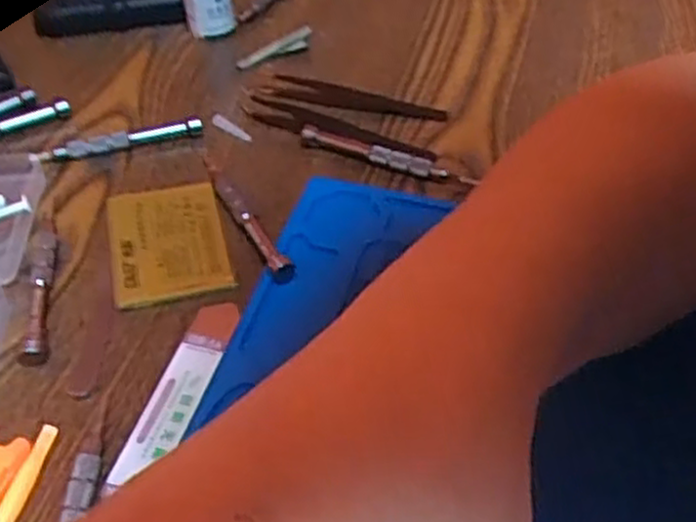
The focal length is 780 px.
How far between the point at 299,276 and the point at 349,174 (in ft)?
0.269

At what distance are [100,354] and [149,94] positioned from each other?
203mm

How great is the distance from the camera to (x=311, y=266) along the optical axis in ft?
1.240

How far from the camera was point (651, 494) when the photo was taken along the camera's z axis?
285mm

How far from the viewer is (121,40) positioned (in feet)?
1.664

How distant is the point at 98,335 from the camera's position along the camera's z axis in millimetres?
353

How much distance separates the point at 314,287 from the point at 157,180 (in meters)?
0.115

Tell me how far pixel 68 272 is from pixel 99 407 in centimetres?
8.1

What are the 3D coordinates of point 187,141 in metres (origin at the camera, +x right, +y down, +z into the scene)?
(-0.091, -0.068, 0.445)

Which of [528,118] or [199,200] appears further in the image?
[528,118]

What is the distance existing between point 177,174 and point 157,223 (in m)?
0.041

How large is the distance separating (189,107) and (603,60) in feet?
0.857

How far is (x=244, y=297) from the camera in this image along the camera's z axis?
1.197ft

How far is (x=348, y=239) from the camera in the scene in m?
0.389

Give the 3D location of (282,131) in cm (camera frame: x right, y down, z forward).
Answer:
(-3.8, -7.5, 45.2)

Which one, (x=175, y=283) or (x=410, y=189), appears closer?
(x=175, y=283)

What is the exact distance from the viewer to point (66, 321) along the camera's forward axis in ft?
1.174

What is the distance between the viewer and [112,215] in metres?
0.397

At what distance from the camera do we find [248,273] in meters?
0.372

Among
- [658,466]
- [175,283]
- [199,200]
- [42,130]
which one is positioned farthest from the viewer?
[42,130]

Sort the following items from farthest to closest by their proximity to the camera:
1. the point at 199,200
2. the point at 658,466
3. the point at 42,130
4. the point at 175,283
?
the point at 42,130
the point at 199,200
the point at 175,283
the point at 658,466

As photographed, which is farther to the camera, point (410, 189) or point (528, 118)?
point (528, 118)

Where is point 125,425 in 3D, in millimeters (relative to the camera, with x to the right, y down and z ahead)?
(-92, 68, 320)
